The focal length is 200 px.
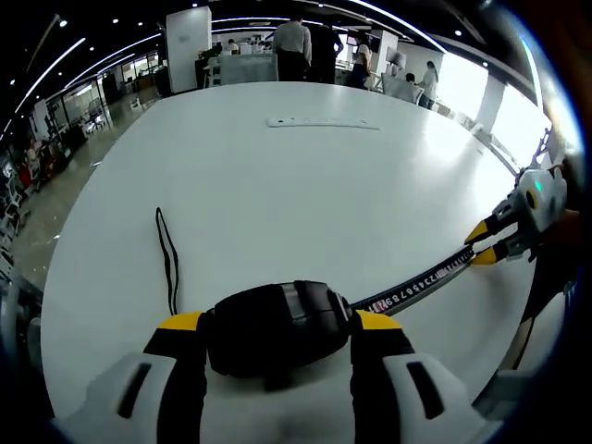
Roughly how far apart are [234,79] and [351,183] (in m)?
1.656

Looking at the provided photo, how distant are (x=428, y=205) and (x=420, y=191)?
3.6 centimetres

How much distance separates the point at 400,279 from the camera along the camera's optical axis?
0.588ft

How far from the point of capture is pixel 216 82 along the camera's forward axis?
209.0 centimetres

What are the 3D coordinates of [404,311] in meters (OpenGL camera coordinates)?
(0.117, -0.089, -0.156)

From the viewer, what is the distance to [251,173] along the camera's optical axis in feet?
0.894

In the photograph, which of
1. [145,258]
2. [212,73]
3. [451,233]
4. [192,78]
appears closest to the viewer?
[145,258]

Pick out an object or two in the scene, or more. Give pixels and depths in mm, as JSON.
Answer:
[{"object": "black tape measure case", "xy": [277, 326], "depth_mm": 75}]

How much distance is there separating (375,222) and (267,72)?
1.771 meters

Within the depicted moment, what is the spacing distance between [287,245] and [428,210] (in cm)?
23.8

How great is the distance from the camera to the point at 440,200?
276 mm

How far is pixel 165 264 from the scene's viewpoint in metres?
0.173

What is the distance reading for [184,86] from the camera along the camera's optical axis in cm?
340.6

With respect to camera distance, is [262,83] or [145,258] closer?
[145,258]

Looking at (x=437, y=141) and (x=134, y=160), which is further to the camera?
(x=437, y=141)

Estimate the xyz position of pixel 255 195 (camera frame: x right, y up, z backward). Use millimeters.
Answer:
(-43, 35, -244)

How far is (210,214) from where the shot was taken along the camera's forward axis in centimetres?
22.0

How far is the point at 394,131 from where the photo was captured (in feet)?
1.501
